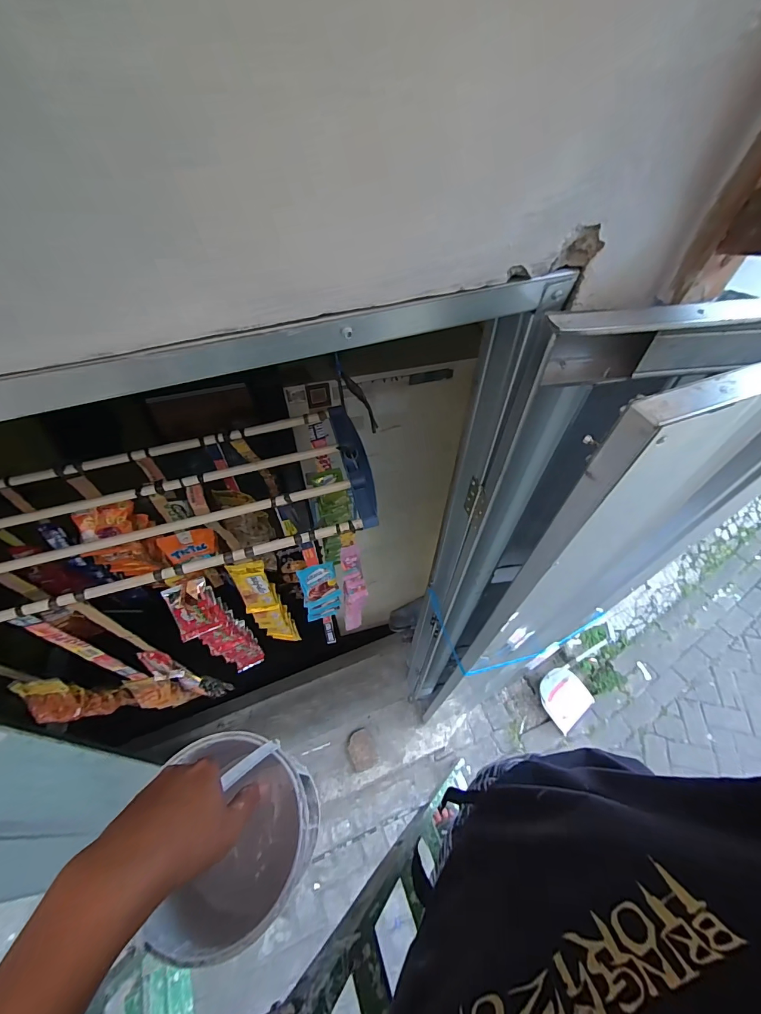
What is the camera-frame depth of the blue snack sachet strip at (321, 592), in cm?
84.3
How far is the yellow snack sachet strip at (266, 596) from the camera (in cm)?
81.6
